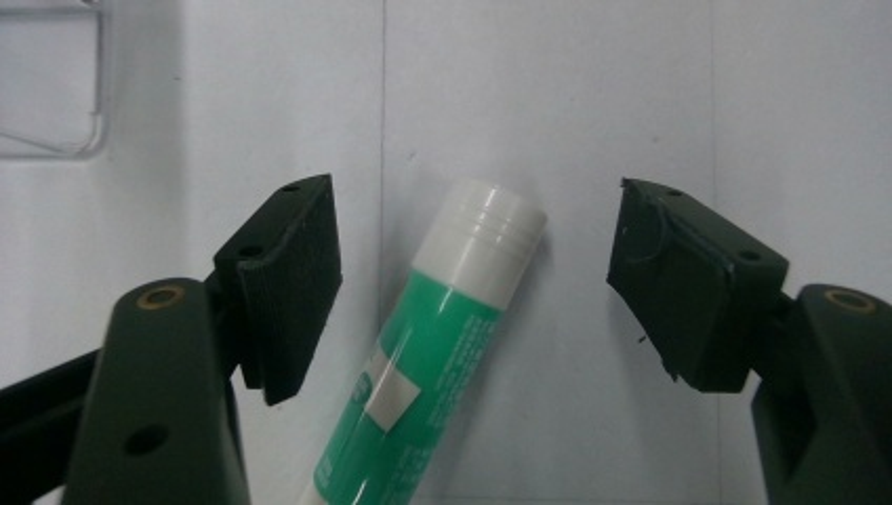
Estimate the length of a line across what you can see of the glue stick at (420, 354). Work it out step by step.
Real span ~ 2.3 cm
Endpoints: (381, 335), (470, 378)
Span in the image = sqrt((470 - 381)**2 + (378 - 335)**2) = 99 px
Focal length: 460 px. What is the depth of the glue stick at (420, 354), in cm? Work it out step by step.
Depth = focal length * real span / span in the image = 460 * 2.3 / 99 = 10.7 cm
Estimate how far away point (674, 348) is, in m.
0.09
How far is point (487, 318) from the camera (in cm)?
10.6
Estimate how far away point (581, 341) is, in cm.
12.5
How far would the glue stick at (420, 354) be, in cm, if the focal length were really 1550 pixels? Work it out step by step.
Depth = focal length * real span / span in the image = 1550 * 2.3 / 99 = 36.0 cm
